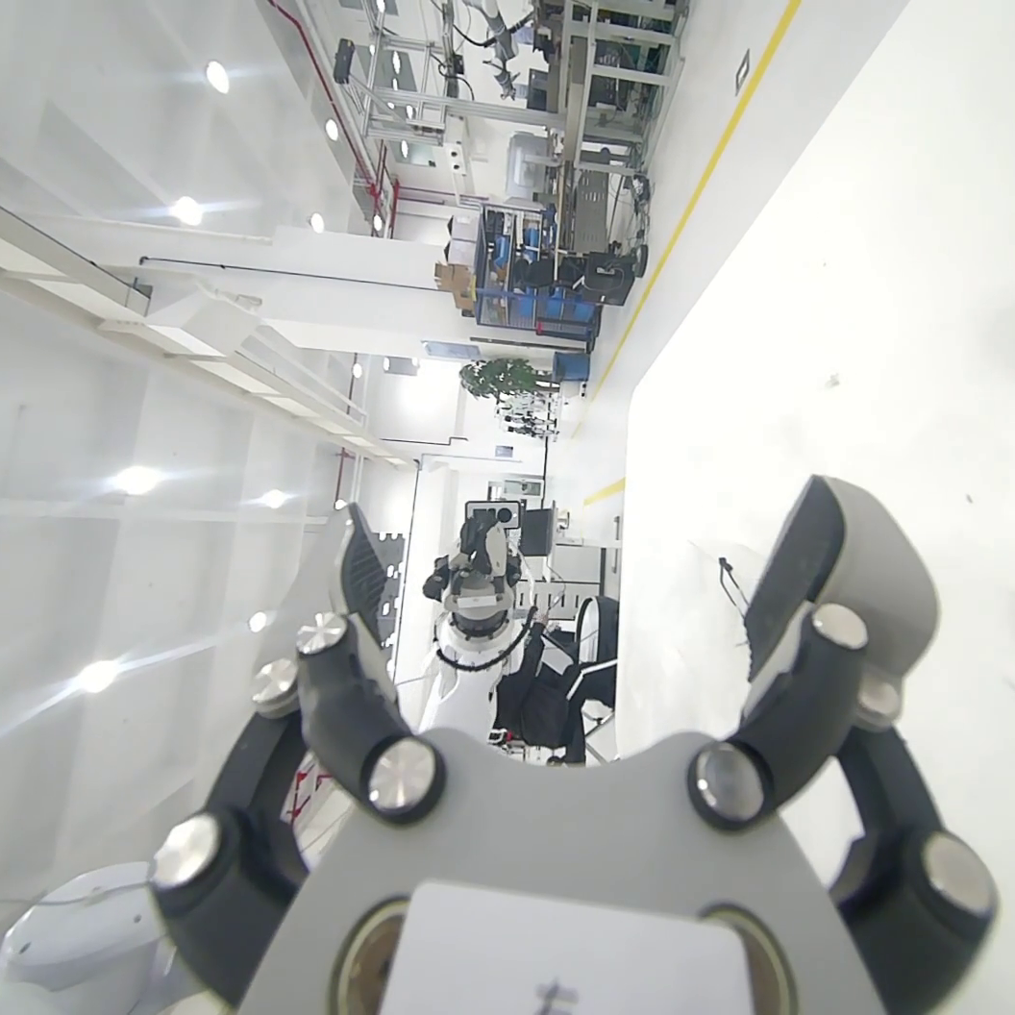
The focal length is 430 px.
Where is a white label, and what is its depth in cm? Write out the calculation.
Position in the image: (475, 950)
Edges: (398, 948), (743, 948)
Span in pixels = 743 - 398 = 345 px
Actual span ≈ 3.6 cm
Depth = focal length × actual span / span in pixels = 430 × 3.6 / 345 = 4.5 cm
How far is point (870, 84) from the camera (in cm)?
24.4
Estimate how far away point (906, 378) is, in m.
0.201
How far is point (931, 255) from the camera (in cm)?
19.4
